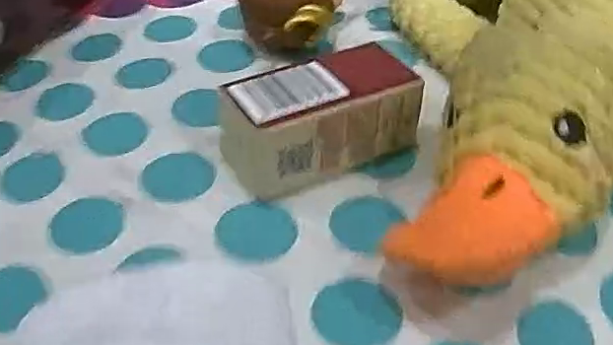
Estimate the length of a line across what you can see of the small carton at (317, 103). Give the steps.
Physical size ~ 3.7 cm
Edges: (305, 62), (338, 173)
Size in pixels = sqrt((338 - 305)**2 + (173 - 62)**2) = 116 px
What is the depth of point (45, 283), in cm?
17.2
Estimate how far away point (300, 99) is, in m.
0.179
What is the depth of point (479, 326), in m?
0.154
